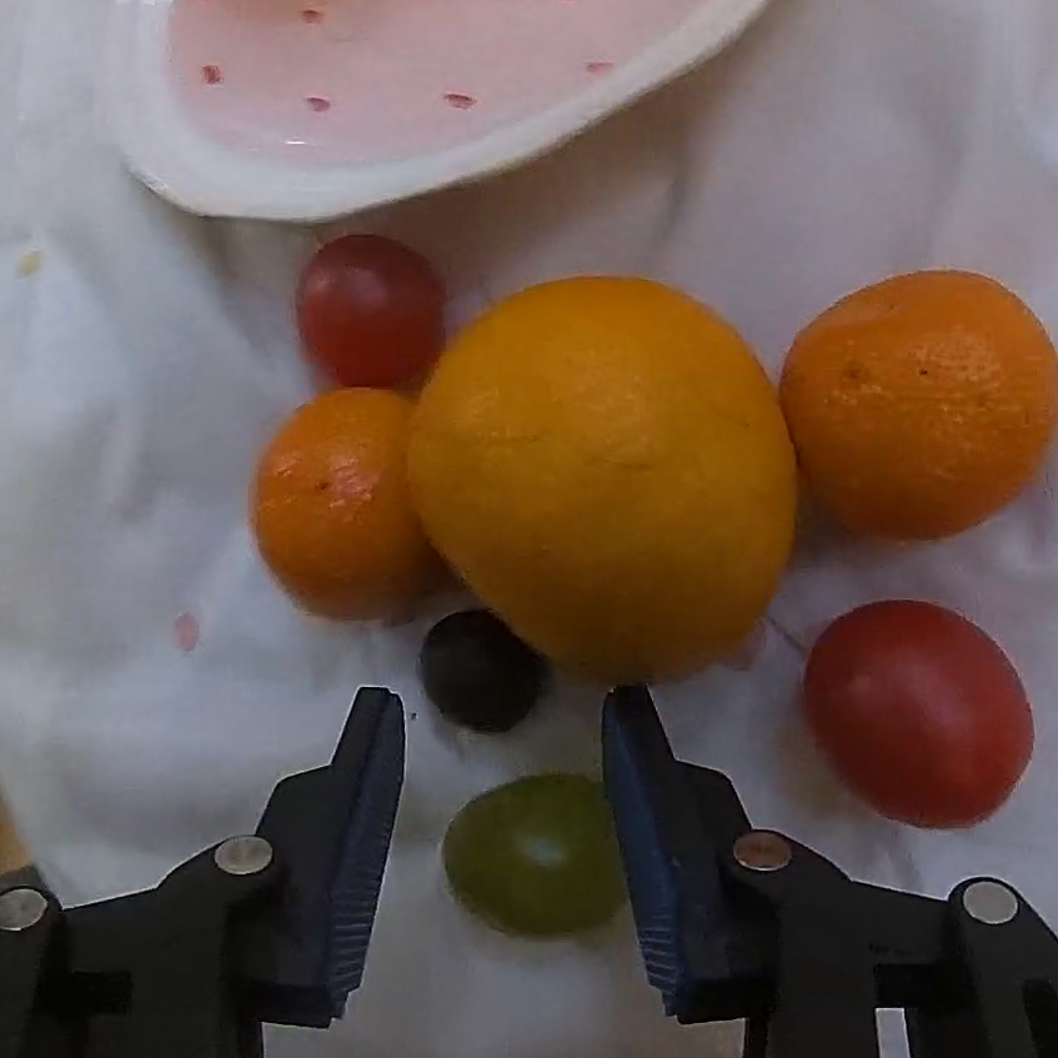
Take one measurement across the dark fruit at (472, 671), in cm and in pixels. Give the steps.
Actual size ≈ 2.4 cm
Opposite edges: (429, 631), (525, 719)
Apparent size = √((525 − 429)² + (719 − 631)²) = 130 px
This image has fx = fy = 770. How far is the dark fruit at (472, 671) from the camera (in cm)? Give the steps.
Distance from the camera = focal length × actual size ÷ apparent size = 770 × 2.4 ÷ 130 = 14.2 cm
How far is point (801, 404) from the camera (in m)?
0.102
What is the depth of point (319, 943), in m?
0.067
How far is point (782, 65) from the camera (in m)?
0.123
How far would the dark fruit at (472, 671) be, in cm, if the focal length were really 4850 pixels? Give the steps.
Distance from the camera = focal length × actual size ÷ apparent size = 4850 × 2.4 ÷ 130 = 89.5 cm
